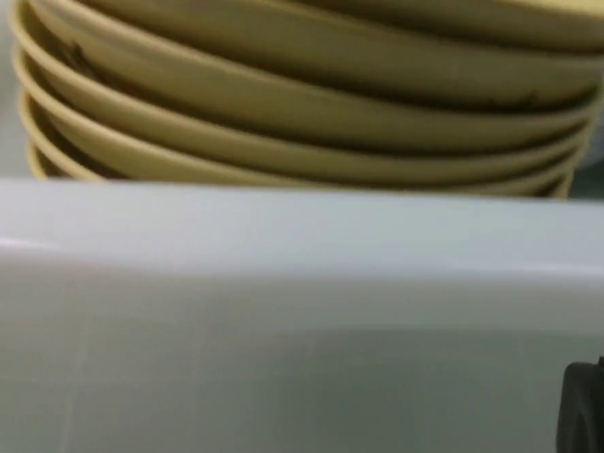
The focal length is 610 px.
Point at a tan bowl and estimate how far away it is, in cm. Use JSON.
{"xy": [231, 93], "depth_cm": 14.0}
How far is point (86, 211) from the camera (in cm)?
11.5
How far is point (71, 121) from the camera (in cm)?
15.1
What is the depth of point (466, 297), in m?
0.11
